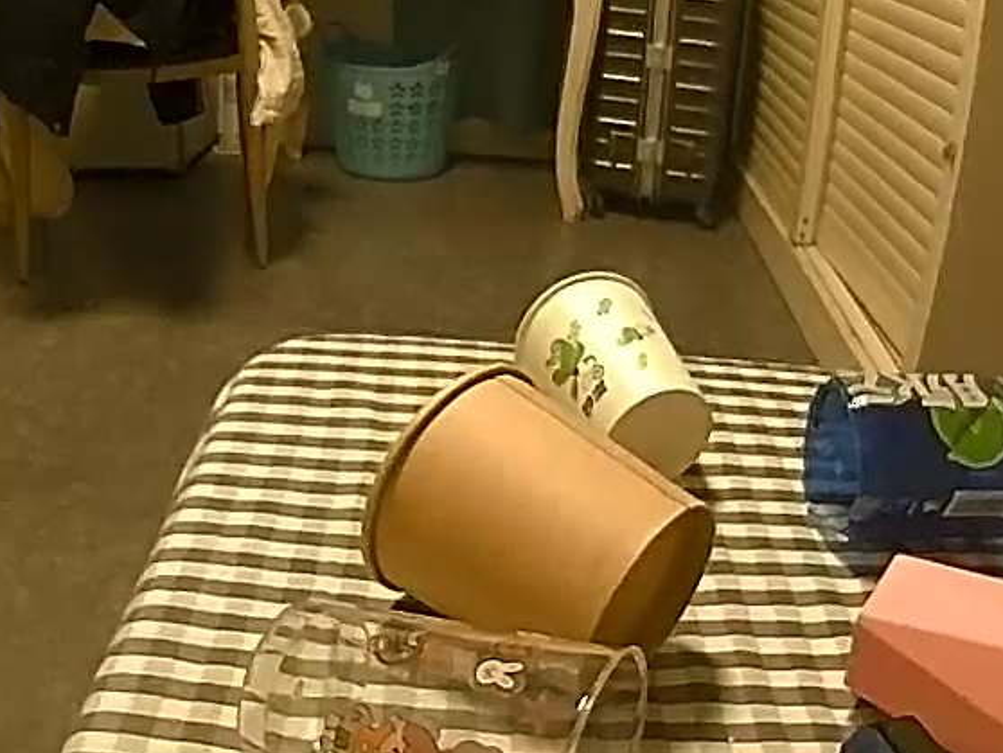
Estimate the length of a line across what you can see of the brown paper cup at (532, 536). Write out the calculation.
Real span: about 11.1 cm
Opposite edges: (395, 440), (669, 633)
Apparent span = sqrt((669 - 395)^2 + (633 - 440)^2) = 335 px
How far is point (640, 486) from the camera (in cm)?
33.4
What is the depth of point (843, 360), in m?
1.627
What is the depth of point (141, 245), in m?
2.182
